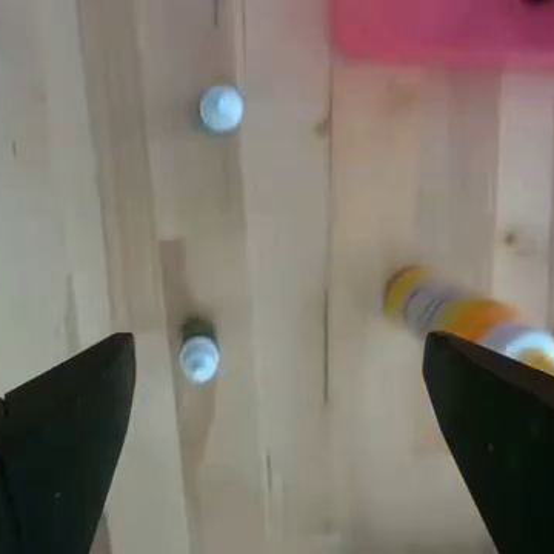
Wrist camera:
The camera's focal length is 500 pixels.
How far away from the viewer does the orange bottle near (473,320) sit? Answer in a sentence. It's about 19.9 centimetres away.
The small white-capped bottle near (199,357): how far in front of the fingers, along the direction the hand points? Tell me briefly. 10.4 centimetres forward.
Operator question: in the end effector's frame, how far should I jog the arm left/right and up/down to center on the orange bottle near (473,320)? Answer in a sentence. Aligning the claw with the orange bottle near (473,320) in the end effector's frame takes 7.9 centimetres to the right and 3.0 centimetres down.
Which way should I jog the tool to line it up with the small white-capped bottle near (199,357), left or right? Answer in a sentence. For the small white-capped bottle near (199,357), it's left.
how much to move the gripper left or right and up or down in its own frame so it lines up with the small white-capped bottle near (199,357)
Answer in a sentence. Shift 3.2 centimetres to the left and 5.8 centimetres down.
